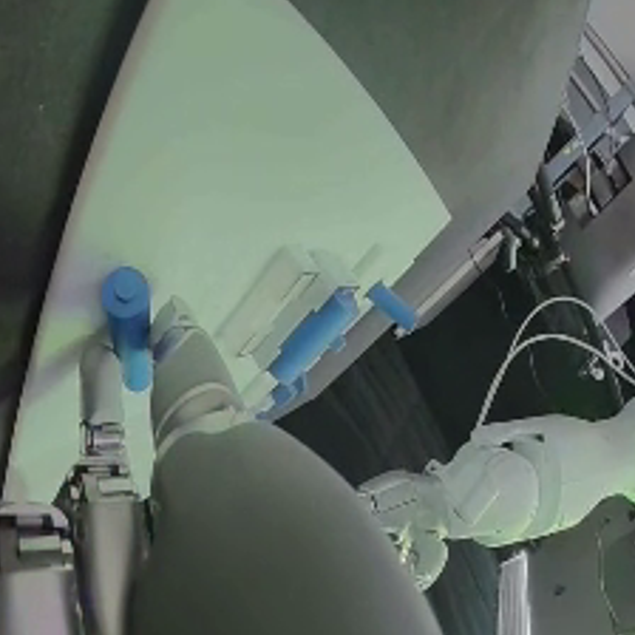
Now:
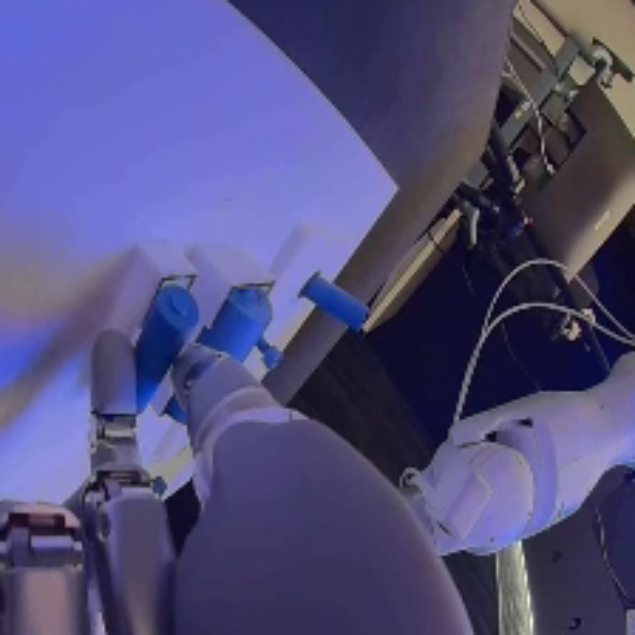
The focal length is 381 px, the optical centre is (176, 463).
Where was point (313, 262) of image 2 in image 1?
[381, 272]
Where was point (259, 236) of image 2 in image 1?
[350, 248]
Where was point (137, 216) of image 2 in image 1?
[293, 227]
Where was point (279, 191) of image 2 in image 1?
[371, 219]
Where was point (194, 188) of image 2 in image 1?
[326, 213]
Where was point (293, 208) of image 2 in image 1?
[376, 230]
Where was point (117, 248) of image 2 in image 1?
[276, 245]
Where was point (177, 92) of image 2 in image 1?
[338, 156]
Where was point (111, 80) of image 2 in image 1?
[312, 147]
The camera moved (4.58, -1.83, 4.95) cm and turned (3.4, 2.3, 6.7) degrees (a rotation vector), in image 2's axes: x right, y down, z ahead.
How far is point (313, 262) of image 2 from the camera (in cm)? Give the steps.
Match in image 1: (381, 272)
Lens distortion: too large to triangulate
Depth by eye ≈ 22.4 cm
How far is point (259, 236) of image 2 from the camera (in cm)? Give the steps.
Match in image 1: (350, 248)
Lens distortion: too large to triangulate
Depth by eye ≈ 16.2 cm
